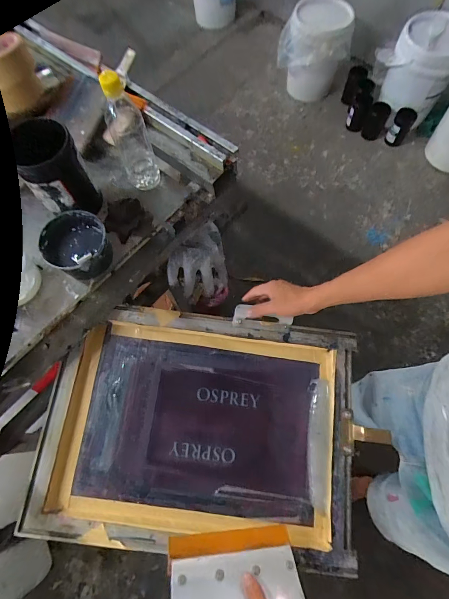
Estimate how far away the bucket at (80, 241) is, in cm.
58.7
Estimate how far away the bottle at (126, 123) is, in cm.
57.3
